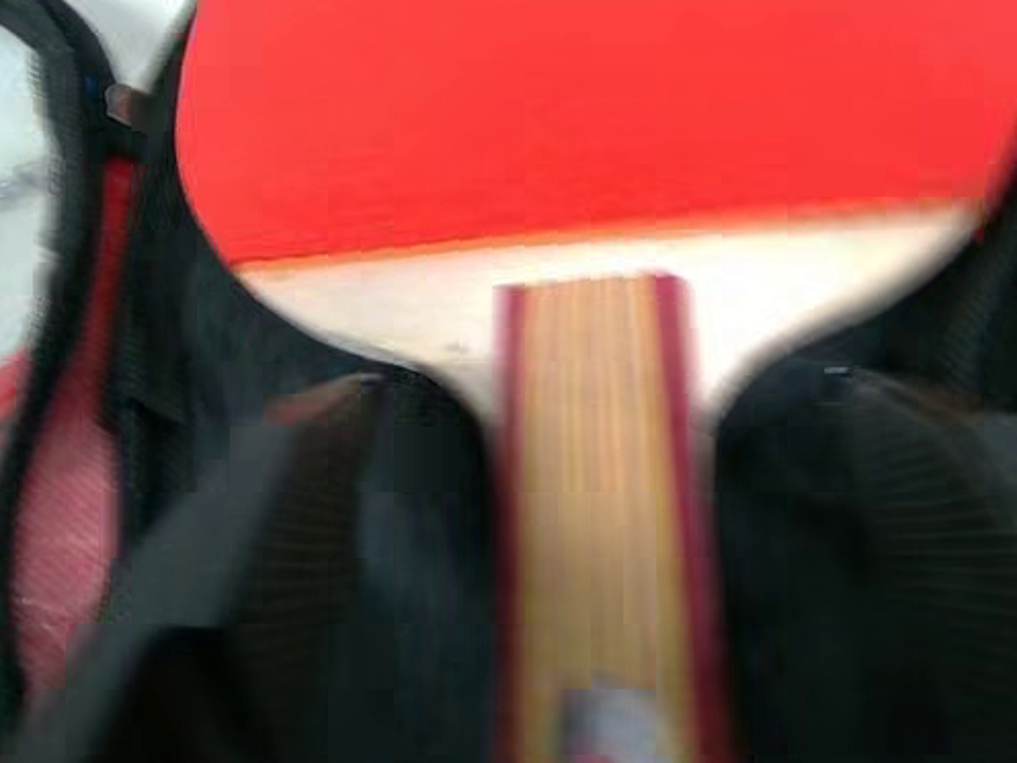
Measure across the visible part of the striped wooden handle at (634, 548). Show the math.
Real span ≈ 2.7 cm
Opposite edges: (504, 556), (705, 544)
Span in pixels = √((705 − 504)² + (556 − 544)²) = 201 px
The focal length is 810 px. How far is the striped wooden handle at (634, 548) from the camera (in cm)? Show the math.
Depth = focal length × real span / span in pixels = 810 × 2.7 / 201 = 10.9 cm
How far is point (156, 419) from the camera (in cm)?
15.7
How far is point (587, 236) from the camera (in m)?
0.132
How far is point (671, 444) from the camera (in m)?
0.112
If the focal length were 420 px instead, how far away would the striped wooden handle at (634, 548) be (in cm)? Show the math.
Depth = focal length × real span / span in pixels = 420 × 2.7 / 201 = 5.6 cm
